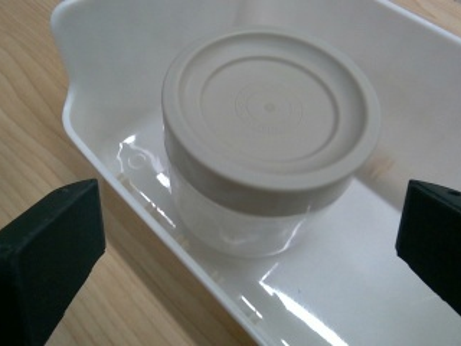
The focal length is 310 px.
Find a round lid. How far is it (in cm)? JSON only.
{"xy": [271, 105], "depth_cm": 12.2}
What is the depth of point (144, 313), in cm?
15.6
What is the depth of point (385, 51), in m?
0.160
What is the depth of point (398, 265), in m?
0.176
